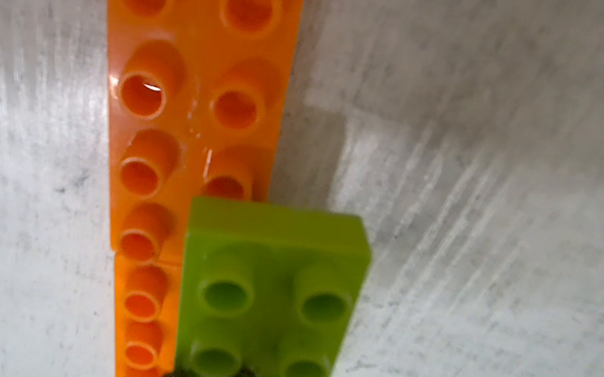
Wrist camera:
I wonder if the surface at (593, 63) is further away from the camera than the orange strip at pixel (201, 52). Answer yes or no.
Yes
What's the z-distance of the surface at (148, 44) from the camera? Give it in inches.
2.9 inches
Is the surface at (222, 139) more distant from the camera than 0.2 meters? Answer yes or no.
No
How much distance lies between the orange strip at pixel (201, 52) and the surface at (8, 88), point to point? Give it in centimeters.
4.7 centimeters
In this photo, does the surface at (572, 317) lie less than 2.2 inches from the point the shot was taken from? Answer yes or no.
No
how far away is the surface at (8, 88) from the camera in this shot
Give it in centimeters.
8.8 centimeters
